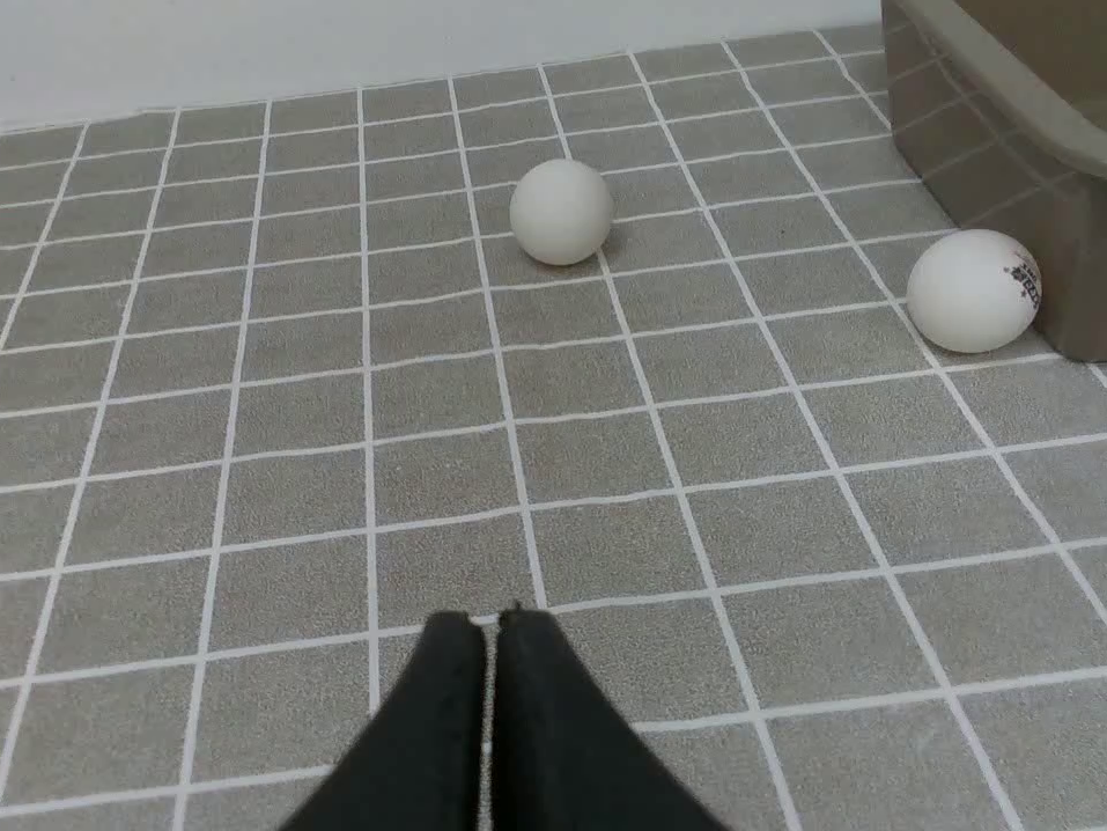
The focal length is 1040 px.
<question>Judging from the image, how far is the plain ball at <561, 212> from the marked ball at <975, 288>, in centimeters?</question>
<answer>14.3 cm</answer>
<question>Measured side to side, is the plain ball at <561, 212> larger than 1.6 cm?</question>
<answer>yes</answer>
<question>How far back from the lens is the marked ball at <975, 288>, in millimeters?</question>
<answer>330 mm</answer>
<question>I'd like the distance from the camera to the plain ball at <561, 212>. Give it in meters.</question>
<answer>0.391 m</answer>
